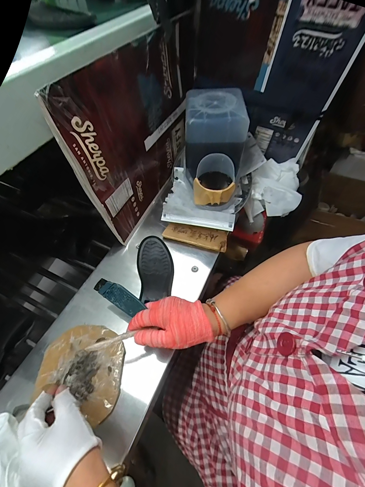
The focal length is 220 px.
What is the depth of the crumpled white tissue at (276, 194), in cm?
58.7
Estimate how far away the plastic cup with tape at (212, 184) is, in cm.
47.7
